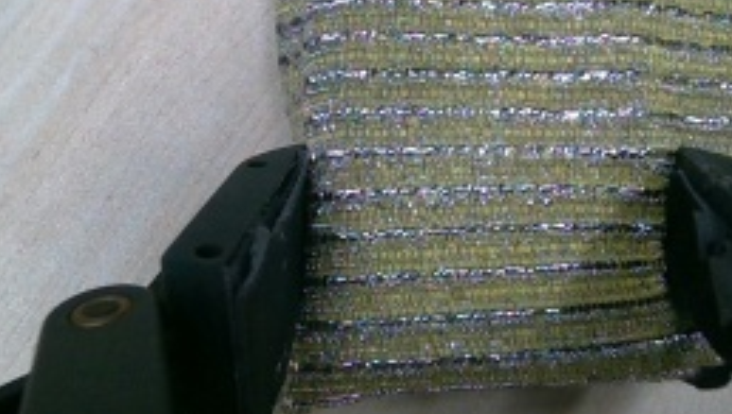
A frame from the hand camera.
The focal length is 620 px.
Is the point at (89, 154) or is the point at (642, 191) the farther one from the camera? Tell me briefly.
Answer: That would be the point at (89, 154).
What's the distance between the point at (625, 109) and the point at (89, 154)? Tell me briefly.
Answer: Approximately 9.0 cm.
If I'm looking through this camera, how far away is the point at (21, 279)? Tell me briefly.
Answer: That's 10.9 cm.
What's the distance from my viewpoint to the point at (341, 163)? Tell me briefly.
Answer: Roughly 9.1 cm.
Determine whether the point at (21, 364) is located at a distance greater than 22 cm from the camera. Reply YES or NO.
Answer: NO
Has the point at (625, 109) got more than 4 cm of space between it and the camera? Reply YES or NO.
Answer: YES
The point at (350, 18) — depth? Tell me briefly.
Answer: Looks like 9.2 cm.
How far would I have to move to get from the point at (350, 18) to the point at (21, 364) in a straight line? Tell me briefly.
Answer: ~7.7 cm
